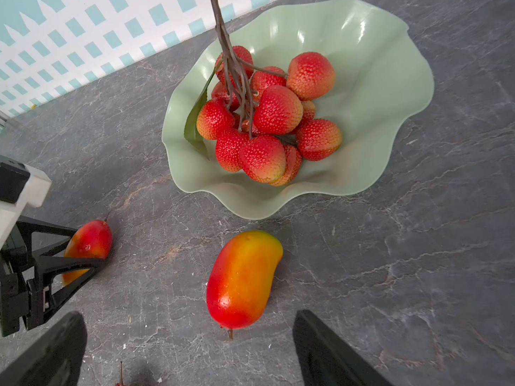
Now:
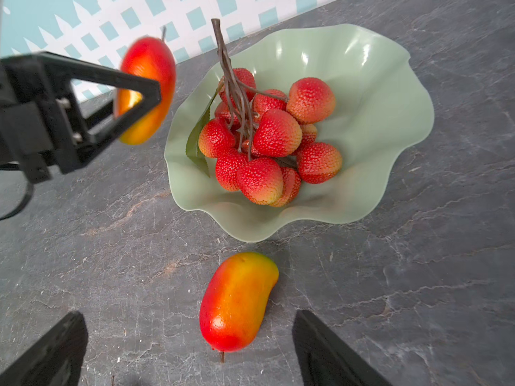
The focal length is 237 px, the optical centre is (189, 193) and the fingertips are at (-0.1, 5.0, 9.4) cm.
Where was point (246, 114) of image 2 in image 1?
[245, 92]
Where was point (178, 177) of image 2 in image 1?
[177, 161]
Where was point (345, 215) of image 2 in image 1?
[348, 188]
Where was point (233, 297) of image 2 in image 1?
[240, 274]
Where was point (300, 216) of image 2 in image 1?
[304, 190]
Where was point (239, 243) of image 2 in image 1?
[241, 224]
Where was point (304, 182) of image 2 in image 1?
[305, 160]
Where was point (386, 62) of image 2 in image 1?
[385, 34]
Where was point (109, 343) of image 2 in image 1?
[113, 331]
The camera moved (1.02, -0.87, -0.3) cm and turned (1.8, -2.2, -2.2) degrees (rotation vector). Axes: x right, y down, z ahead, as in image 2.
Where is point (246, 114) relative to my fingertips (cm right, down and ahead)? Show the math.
Match in image 1: (245, 92)
Lens distortion: small
With the camera's turn undone = (245, 92) rotated by (-1.8, 2.2, 2.2) degrees = (258, 102)
Disparity in x = 258 − 246 = 12 px
Pixels from centre = 258 − 189 = 69 px
Depth = (focal length × move right − pixels from centre × move ahead) ÷ disparity = (237 × 1.02 − 69 × (-0.3)) ÷ 12 = (241.74 − (-20.7)) ÷ 12 = 262.44 ÷ 12 = 21.9 cm
Right of the camera ≈ 5.3 cm
Down from the camera ≈ -6.8 cm
From the fingertips = (right, down, depth) − fingertips = (5.3, -6.8, 21.9) − (-0.1, 5.0, 9.4) = (5.4, -11.8, 12.5) cm
Between the fingers? no
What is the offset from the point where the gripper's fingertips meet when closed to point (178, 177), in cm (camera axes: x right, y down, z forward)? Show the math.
Match in image 1: (177, 161)
Lens distortion: small
With the camera's turn undone = (177, 161) rotated by (-1.8, 2.2, 2.2) degrees = (187, 168)
Disparity in x = 187 − 178 = 9 px, too small to triangulate
Depth by eye ≈ 24.7 cm
Right of the camera ≈ -1.1 cm
Down from the camera ≈ -1.5 cm
From the fingertips = (right, down, depth) − fingertips = (-1.1, -1.5, 24.7) − (-0.1, 5.0, 9.4) = (-1.0, -6.5, 15.3) cm
Between the fingers? no
